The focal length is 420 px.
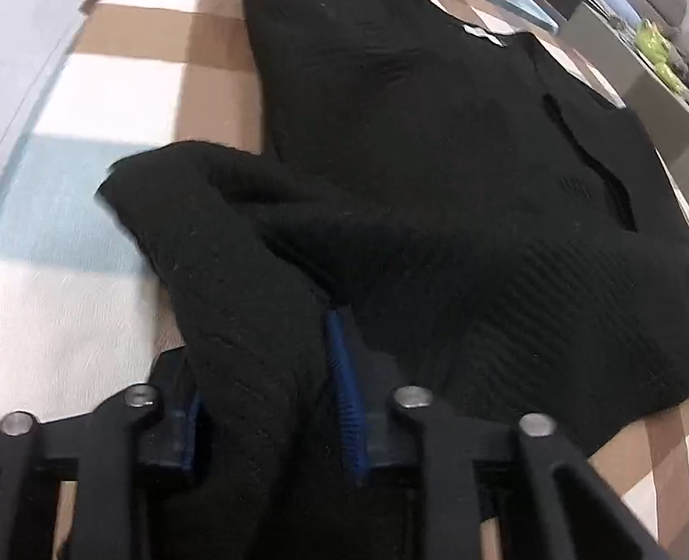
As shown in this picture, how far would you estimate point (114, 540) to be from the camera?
0.149 ft

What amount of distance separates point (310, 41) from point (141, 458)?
9.32 inches

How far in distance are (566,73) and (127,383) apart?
0.556 metres

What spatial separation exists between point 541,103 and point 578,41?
1056 millimetres

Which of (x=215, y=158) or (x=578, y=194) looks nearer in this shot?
(x=215, y=158)

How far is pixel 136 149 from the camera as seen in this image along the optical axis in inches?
6.49

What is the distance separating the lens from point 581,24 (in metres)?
1.042

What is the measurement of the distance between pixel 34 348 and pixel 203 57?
186mm

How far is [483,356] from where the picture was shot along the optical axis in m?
0.162

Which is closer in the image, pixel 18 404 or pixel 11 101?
pixel 18 404

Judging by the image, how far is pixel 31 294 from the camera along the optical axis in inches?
4.69

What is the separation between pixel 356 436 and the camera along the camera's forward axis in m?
0.079

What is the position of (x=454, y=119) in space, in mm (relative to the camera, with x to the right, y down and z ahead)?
(72, -97, 245)

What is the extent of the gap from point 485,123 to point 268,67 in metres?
0.149

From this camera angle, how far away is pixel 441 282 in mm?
159

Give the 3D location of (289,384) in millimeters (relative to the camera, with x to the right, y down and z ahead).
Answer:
(-12, 25, 97)

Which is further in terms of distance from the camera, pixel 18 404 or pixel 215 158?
pixel 215 158

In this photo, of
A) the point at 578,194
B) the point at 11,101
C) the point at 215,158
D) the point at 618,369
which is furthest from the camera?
the point at 11,101

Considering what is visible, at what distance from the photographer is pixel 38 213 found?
0.132 meters

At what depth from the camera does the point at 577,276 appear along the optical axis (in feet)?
0.587

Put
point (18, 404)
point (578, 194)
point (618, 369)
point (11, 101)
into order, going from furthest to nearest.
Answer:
point (11, 101) → point (578, 194) → point (618, 369) → point (18, 404)

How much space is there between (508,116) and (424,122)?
98 mm

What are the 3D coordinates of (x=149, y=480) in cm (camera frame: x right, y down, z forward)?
(-3.4, 3.9, 6.7)
